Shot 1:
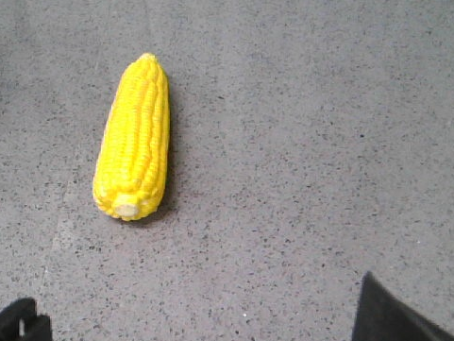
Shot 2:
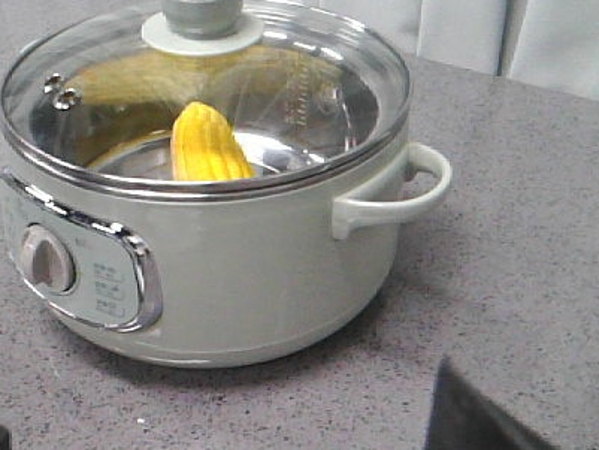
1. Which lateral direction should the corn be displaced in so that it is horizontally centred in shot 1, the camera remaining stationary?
right
